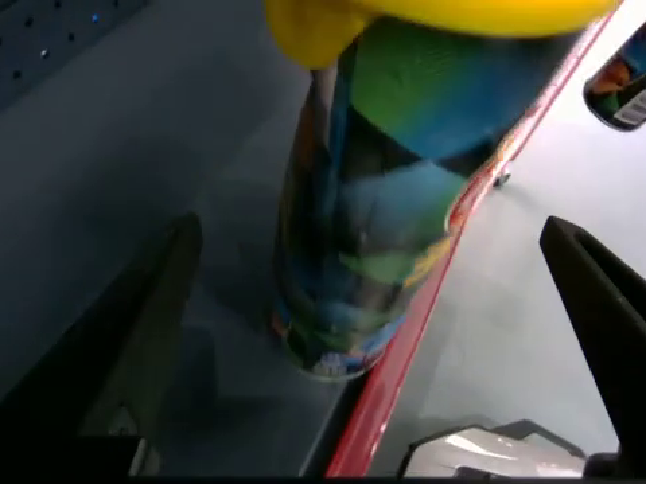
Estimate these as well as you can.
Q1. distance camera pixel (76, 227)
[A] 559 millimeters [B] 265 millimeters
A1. [B]

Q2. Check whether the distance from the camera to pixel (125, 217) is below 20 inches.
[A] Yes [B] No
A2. [A]

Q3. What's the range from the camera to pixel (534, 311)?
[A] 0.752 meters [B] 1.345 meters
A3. [B]

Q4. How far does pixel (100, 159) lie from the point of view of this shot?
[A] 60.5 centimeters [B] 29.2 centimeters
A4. [B]

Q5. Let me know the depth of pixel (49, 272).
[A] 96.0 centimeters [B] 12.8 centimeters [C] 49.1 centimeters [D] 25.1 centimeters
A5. [D]

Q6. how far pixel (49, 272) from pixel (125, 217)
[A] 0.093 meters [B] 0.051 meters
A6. [B]

